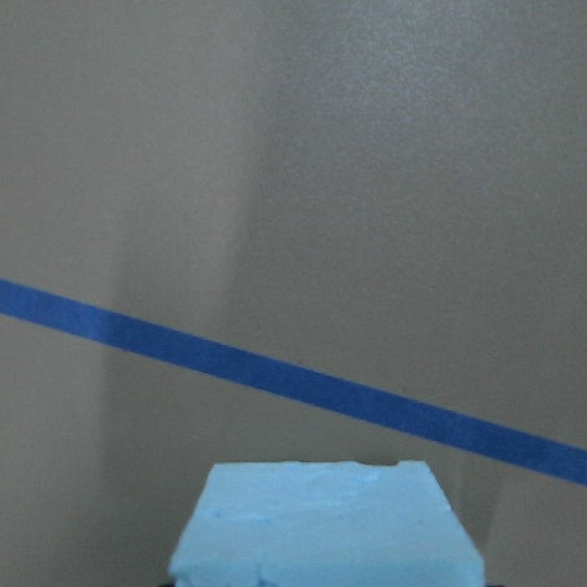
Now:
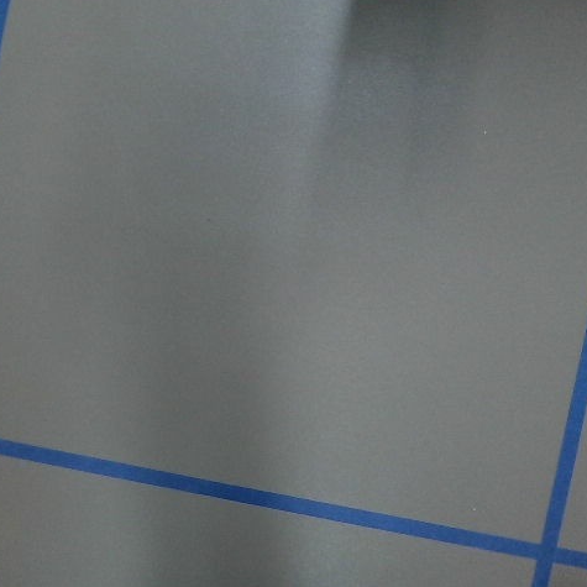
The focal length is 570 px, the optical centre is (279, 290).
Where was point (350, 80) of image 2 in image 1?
out of view
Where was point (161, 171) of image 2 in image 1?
out of view
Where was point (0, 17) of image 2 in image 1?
out of view
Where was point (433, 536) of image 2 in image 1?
out of view
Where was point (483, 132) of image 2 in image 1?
out of view
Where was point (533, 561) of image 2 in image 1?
out of view
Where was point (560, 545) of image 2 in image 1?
out of view
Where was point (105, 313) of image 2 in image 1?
out of view
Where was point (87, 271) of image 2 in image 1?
out of view
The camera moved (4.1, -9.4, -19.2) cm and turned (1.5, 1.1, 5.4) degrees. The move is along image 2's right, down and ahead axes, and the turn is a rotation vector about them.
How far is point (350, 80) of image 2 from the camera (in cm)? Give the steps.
Match in image 1: out of view, so can't triangulate
Depth ≈ 35.0 cm
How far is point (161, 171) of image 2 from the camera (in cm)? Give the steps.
Match in image 1: out of view, so can't triangulate
Depth ≈ 35.4 cm
